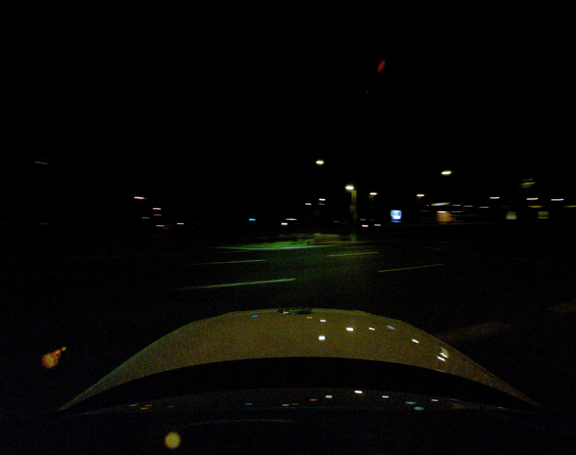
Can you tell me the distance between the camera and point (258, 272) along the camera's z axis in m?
6.59

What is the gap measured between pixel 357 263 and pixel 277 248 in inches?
210

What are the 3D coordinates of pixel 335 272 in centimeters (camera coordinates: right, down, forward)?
(133, 142, 669)

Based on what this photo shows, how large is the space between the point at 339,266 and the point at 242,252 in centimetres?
534

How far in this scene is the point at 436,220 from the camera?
106 feet

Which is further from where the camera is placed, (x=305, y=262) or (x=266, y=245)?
(x=266, y=245)

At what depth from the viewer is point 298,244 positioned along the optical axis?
13.3m

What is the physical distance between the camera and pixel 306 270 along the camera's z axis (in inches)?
275

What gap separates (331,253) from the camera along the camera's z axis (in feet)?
34.0

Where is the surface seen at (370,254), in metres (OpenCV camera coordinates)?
(3.75, 1.31, 10.29)

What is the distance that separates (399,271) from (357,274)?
5.09ft

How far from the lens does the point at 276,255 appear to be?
996cm

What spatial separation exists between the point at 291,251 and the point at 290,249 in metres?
0.76

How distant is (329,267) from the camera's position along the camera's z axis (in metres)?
7.51

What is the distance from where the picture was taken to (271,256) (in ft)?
31.8

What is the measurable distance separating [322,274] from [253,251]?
5.63 metres

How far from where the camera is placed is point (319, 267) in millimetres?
7444

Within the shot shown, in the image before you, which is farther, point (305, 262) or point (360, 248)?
point (360, 248)

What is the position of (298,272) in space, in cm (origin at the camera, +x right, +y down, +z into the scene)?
(20, 145, 677)

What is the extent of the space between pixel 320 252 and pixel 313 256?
1.27m
